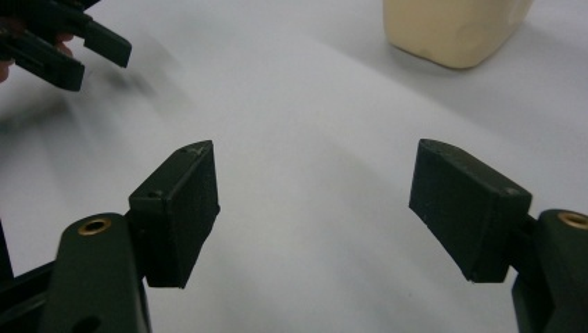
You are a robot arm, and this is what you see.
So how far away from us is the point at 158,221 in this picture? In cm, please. 7.1 cm
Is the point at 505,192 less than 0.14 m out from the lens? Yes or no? yes
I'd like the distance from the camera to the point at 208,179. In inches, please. 3.8 in
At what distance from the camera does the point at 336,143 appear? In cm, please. 21.0 cm
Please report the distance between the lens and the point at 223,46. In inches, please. 11.9 in
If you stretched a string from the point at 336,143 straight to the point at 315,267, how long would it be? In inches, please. 3.3 in
